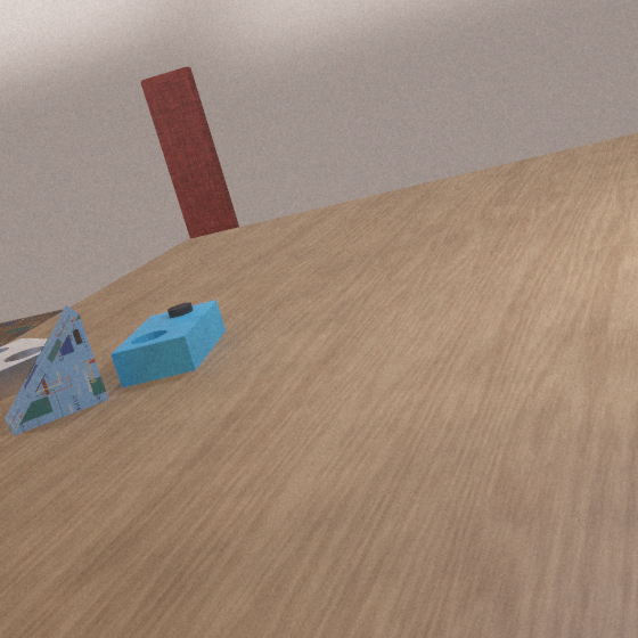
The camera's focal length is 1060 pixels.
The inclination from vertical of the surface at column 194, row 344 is 1 degree.
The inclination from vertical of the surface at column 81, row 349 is 0 degrees.
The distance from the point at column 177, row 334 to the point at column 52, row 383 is 9.8 cm.
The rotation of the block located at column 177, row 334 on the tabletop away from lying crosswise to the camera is 82 degrees.
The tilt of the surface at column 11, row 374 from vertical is 1 degree.
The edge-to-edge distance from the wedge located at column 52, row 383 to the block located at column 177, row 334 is 1.4 cm.
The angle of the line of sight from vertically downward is 77 degrees.
